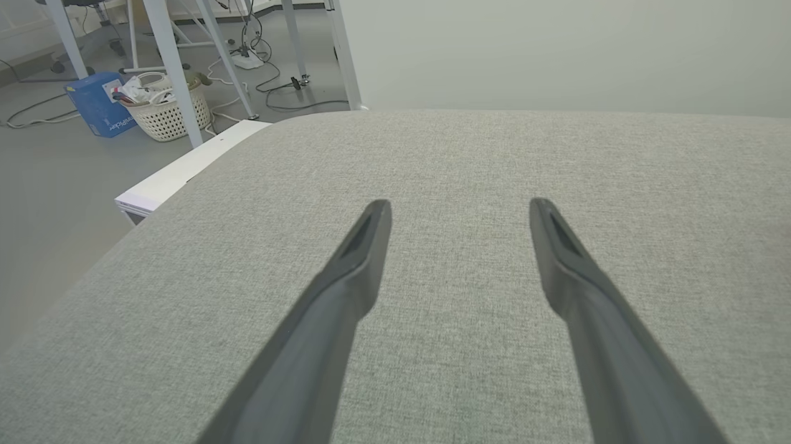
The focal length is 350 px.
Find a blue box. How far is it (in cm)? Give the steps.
Pixel: (98, 106)
Edge pixels: (90, 75), (113, 137)
Span in pixels = √((113 − 90)² + (137 − 75)²) = 66 px
Real span ≈ 22.4 cm
Distance = focal length × real span / span in pixels = 350 × 22.4 / 66 = 118.8 cm
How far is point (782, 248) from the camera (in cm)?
20.4
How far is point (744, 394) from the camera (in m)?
0.15
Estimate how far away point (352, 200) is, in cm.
27.3
